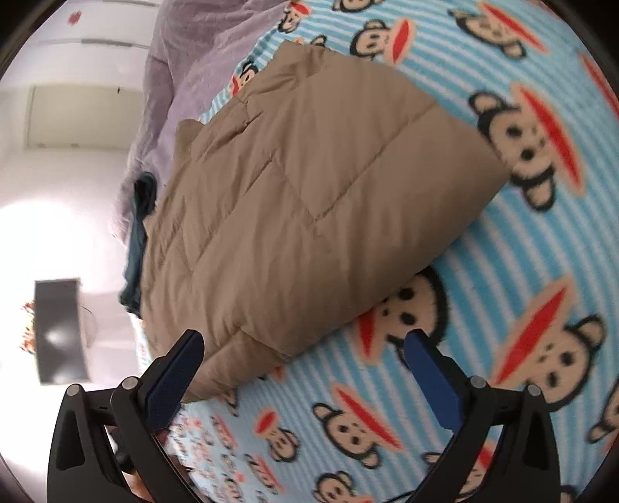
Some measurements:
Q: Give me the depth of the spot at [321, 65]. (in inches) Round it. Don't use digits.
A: six inches
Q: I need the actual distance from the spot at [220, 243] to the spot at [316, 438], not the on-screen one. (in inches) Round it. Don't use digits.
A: eight inches
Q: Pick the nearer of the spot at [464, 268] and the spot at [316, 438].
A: the spot at [464, 268]
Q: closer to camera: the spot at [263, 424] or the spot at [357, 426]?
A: the spot at [357, 426]
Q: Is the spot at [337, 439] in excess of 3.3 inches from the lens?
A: yes
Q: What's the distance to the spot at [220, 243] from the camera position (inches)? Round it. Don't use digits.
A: seven inches
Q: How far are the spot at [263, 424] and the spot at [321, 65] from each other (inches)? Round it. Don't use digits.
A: fifteen inches
